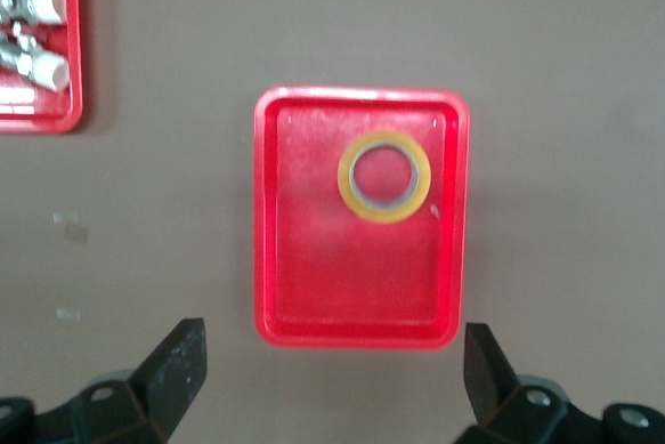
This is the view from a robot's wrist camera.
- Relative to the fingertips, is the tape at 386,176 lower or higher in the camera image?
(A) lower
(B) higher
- B
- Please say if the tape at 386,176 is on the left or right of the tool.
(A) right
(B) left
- A
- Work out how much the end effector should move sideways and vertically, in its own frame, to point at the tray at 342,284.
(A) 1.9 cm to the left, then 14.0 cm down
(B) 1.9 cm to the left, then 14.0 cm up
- A
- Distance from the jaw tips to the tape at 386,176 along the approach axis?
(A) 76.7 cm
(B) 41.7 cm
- B
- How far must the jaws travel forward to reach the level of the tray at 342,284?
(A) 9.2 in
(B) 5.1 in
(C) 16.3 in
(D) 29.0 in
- C
